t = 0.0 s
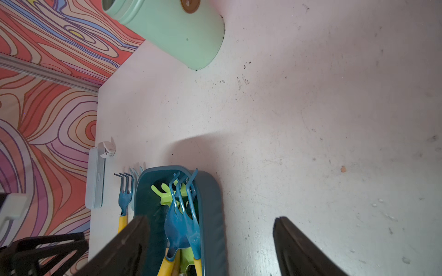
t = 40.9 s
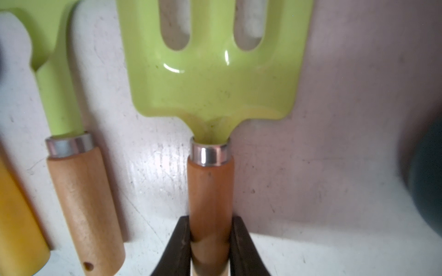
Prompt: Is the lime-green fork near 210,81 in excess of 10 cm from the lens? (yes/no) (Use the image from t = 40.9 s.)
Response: no

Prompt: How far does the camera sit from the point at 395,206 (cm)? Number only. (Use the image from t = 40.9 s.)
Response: 8.0

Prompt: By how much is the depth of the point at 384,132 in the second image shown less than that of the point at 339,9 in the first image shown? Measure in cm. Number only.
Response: 10.8

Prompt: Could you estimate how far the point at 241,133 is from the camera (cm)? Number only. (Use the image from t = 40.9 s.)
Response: 8.1

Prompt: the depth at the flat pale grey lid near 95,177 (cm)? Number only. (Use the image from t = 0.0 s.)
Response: 54.5

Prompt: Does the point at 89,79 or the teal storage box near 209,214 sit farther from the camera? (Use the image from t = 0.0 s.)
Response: point at 89,79

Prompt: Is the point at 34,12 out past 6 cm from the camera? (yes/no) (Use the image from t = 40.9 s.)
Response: yes

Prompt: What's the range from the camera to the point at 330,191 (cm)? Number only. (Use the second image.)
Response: 8.4

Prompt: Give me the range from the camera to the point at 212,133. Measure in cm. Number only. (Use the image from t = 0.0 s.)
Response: 27.5

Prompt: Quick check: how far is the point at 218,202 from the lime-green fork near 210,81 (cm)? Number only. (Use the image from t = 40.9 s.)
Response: 5.2

